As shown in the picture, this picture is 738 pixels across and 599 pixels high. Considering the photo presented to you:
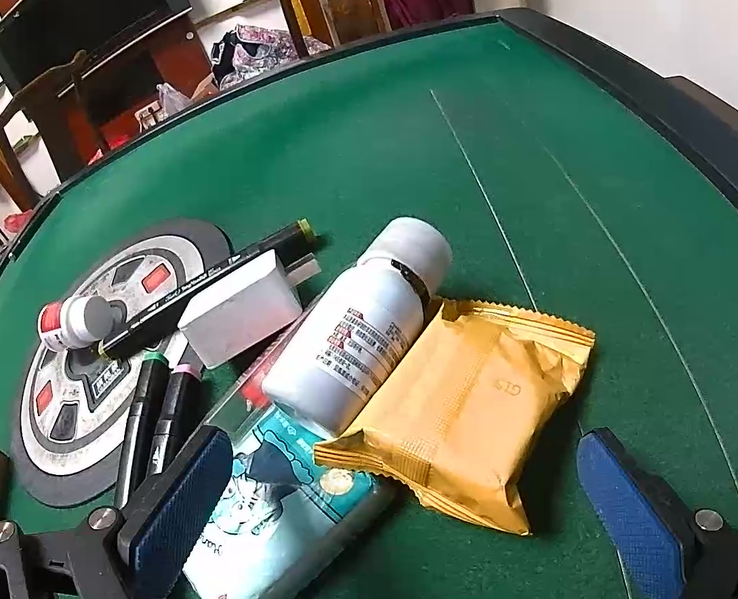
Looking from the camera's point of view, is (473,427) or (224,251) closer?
(473,427)

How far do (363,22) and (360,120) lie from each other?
2.935ft

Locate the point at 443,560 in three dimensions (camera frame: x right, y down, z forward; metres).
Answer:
(0.022, 0.084, 0.113)

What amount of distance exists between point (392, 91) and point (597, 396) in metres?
0.322

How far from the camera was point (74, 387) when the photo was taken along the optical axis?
22.2 centimetres

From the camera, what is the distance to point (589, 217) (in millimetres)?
186

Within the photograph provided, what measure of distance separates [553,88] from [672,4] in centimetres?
103.6

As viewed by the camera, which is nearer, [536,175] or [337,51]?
[536,175]

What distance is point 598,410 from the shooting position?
0.127 metres

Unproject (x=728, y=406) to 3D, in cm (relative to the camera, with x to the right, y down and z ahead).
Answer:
(13.1, 3.9, 10.6)

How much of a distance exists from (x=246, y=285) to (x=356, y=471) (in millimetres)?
90

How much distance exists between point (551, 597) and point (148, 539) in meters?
0.112

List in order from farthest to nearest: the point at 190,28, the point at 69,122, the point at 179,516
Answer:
the point at 190,28
the point at 69,122
the point at 179,516

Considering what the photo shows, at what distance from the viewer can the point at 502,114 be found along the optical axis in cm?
27.3

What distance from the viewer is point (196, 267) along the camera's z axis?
0.838 feet

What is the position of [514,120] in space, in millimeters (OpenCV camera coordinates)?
(101, -128, 264)

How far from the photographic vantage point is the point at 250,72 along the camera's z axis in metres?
1.541

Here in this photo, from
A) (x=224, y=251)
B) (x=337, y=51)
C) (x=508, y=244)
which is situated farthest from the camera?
(x=337, y=51)

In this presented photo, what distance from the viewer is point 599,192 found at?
0.640 ft

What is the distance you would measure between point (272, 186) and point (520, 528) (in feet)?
0.893

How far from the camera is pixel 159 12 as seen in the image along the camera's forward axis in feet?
4.824

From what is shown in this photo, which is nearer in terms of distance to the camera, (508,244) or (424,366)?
(424,366)

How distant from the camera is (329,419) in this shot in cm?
12.0
